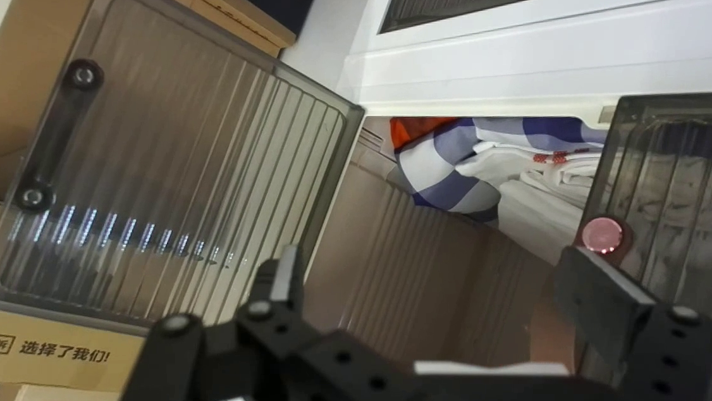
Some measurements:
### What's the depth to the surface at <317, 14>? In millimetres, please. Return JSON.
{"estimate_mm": 1125}

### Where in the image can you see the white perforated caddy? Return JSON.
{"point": null}

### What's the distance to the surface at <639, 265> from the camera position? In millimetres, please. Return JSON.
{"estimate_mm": 184}

